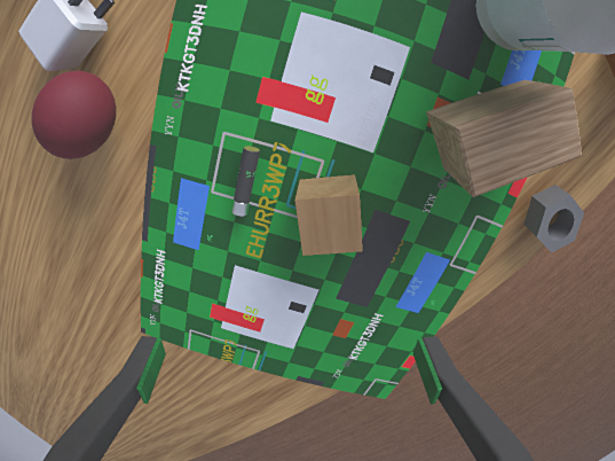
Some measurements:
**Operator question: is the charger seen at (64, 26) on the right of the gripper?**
No.

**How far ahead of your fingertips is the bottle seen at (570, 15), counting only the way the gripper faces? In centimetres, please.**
1.0

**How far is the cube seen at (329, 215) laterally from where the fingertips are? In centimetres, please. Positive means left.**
-2.1

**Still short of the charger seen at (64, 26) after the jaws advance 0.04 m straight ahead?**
Yes.

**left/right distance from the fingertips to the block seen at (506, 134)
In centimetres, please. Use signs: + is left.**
-10.2

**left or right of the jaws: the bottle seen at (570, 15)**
right

